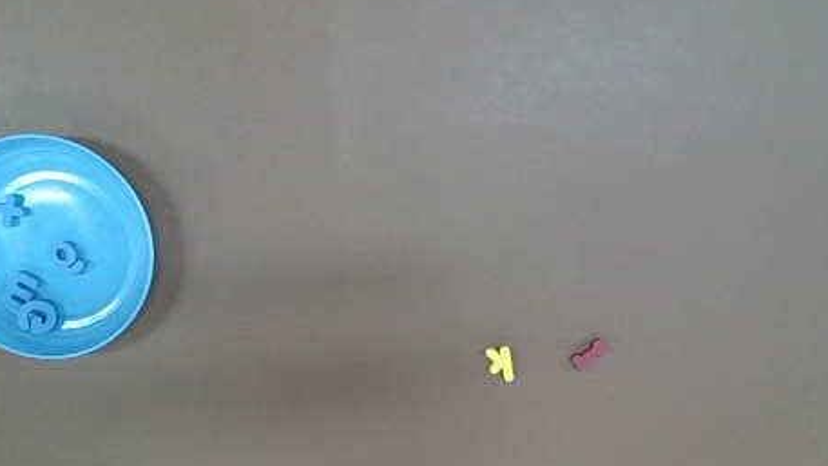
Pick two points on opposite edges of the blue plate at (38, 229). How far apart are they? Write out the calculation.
Real span ≈ 19.8 cm
Edge pixels: (40, 135), (40, 358)
Span in pixels = 358 - 135 = 223 px
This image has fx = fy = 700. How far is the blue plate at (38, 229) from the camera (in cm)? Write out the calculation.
Distance from the camera = focal length · real span / span in pixels = 700 · 19.8 / 223 = 62.2 cm
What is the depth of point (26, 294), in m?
0.630
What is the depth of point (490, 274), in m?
0.637
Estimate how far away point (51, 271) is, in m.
0.630
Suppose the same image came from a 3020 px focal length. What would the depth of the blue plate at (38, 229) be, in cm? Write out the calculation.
Distance from the camera = focal length · real span / span in pixels = 3020 · 19.8 / 223 = 268.1 cm
